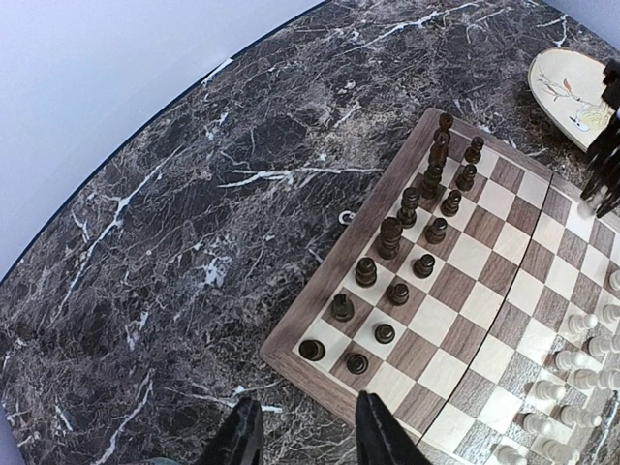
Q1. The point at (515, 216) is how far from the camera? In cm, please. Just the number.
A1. 24.9

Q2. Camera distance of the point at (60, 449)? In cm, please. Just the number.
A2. 26.5

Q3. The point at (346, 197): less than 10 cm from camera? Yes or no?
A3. no

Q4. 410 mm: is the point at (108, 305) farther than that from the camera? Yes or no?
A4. no

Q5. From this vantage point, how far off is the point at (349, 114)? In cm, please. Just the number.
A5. 35.0

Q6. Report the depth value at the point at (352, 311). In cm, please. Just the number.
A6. 23.1

